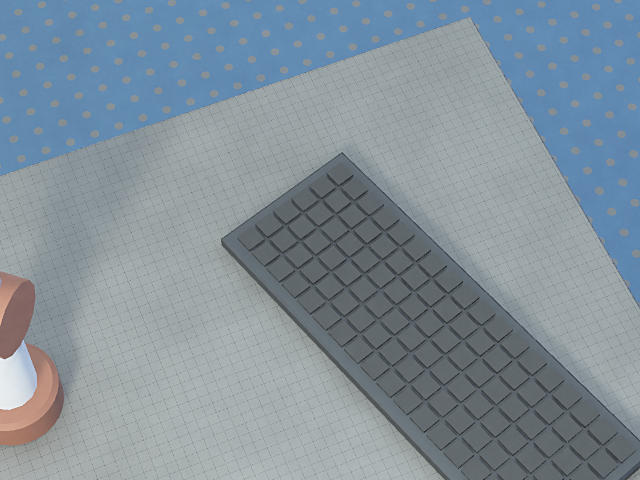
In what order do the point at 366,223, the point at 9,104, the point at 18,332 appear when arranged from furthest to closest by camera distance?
the point at 9,104 → the point at 366,223 → the point at 18,332

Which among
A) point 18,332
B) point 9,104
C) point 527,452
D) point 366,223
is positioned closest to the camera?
point 18,332

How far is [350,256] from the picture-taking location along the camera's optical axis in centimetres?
127.8

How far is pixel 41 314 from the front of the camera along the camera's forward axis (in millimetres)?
1272

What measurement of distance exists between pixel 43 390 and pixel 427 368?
293 millimetres

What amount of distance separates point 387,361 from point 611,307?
0.619ft

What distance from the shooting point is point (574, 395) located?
3.975 feet

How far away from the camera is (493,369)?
1.23 metres

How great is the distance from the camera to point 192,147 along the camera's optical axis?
1.35m

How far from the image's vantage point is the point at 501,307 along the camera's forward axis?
1.25 meters

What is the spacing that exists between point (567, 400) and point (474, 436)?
0.08m

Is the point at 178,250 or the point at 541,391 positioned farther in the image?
the point at 178,250

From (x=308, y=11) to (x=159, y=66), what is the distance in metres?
0.24

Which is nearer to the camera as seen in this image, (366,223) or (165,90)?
(366,223)

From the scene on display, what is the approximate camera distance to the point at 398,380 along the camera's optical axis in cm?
122.0

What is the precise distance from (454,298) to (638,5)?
1250 mm

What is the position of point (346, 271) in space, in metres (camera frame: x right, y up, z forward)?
(0.021, -0.025, 1.269)

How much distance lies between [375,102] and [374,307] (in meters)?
0.21

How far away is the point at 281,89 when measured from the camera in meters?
1.38

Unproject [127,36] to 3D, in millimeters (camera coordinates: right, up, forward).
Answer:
(-286, 302, 2363)

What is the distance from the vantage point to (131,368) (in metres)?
1.25

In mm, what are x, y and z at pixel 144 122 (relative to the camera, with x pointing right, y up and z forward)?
(-252, 169, 2284)

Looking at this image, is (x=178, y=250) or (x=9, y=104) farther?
(x=9, y=104)
